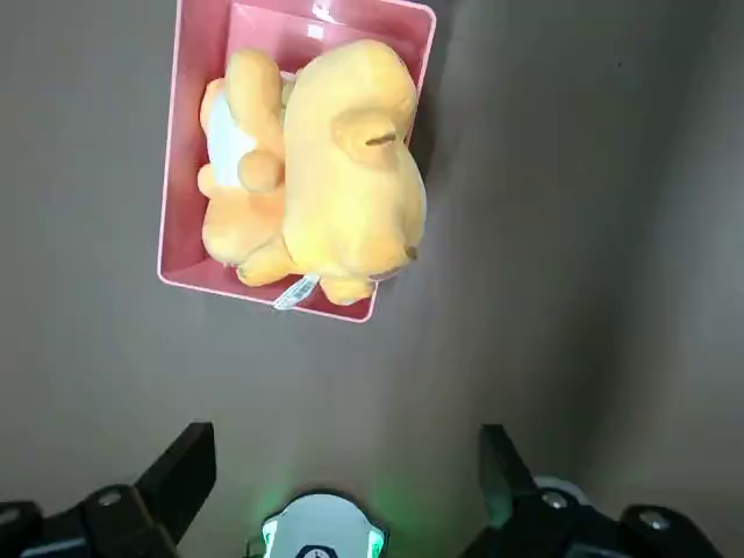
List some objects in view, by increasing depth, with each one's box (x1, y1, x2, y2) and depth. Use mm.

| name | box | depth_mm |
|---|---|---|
| yellow plush toy | [238, 40, 425, 305] | 345 |
| yellow plush toy | [198, 50, 285, 265] | 420 |
| pink plastic bin | [158, 0, 436, 322] | 512 |

